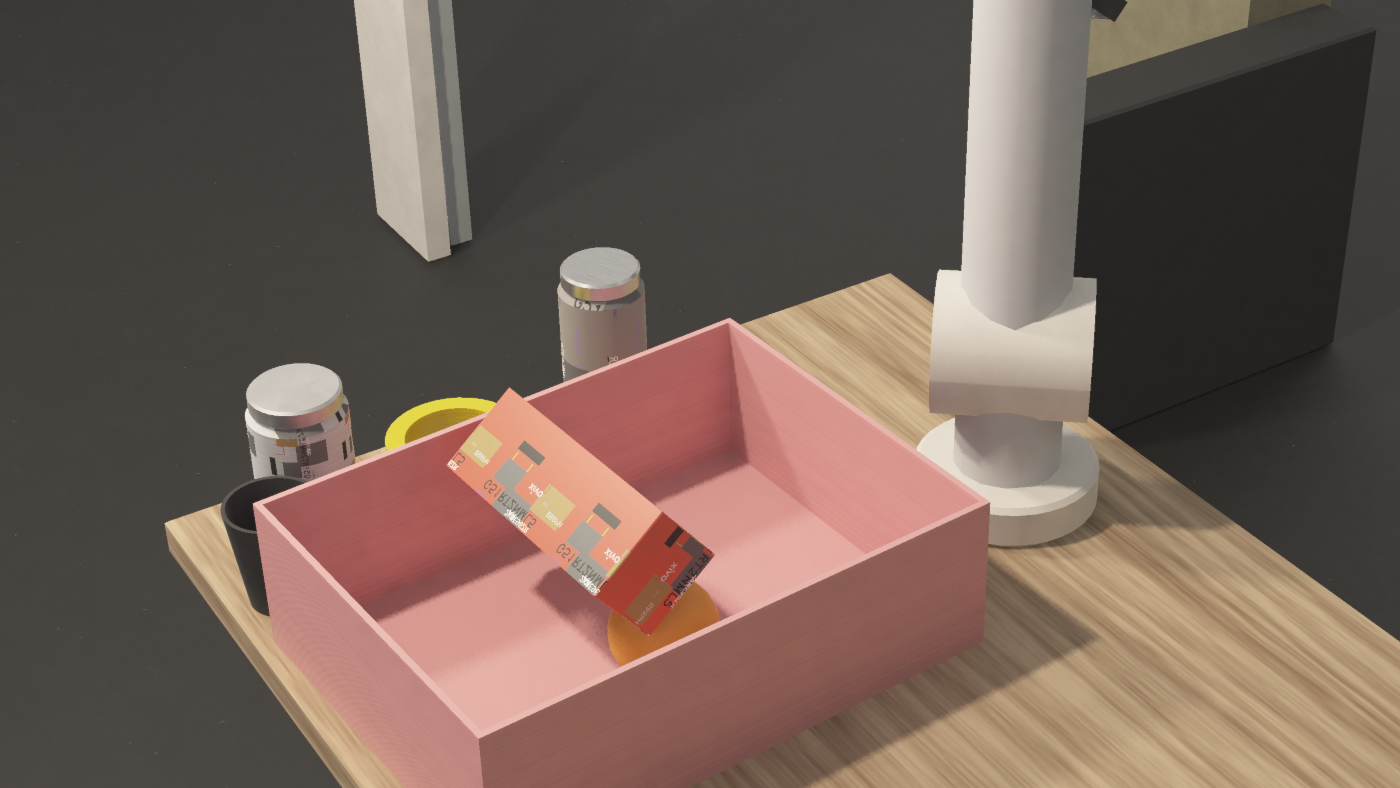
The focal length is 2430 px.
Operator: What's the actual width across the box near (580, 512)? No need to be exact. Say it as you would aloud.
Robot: Seven centimetres.
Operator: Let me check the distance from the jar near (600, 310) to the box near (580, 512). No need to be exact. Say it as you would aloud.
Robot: Thirty centimetres.
